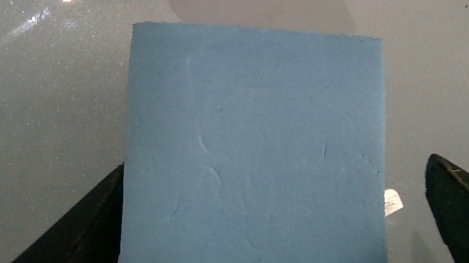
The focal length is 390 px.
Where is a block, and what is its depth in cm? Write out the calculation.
Pixel: (254, 167)
Edge pixels: (126, 163), (383, 163)
Apparent span = 383 - 126 = 257 px
Actual span ≈ 5.4 cm
Depth = focal length * actual span / apparent span = 390 * 5.4 / 257 = 8.2 cm
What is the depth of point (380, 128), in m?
0.084
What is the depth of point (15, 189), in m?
0.132
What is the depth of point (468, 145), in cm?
15.1
